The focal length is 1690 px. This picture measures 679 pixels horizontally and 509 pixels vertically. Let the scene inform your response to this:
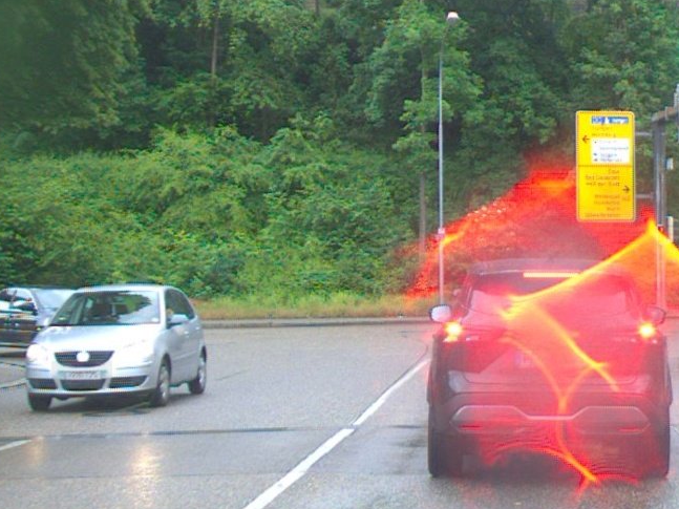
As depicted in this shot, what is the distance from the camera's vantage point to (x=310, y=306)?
187 feet

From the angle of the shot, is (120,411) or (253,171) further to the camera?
(253,171)

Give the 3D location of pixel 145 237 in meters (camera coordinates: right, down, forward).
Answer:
(-6.83, -0.57, 61.87)

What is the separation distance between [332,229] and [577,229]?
9.29 metres

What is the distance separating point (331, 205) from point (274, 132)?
33.2 ft

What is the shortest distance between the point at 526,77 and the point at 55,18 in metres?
36.0

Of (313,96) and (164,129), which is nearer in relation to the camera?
(164,129)

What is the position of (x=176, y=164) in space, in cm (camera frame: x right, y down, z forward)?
(-591, -314, 6370)

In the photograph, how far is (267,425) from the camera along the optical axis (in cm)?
1765

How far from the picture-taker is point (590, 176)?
56.0 m

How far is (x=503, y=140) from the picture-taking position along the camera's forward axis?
2475 inches

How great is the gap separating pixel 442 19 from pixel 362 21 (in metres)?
5.85

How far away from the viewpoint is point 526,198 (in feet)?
207

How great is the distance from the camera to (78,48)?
1045 inches

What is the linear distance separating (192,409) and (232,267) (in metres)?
38.9

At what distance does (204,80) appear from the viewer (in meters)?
69.5

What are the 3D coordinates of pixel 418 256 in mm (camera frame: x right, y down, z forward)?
(2808, 59, 60896)

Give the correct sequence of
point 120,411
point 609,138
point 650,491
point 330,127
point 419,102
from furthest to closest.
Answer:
point 330,127 > point 419,102 > point 609,138 > point 120,411 > point 650,491

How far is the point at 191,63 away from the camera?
70.7 metres

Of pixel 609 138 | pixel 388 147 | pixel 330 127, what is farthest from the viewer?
pixel 388 147

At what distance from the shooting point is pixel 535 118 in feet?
201

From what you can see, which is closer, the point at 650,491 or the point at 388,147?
the point at 650,491

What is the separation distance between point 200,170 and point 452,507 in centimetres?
5036
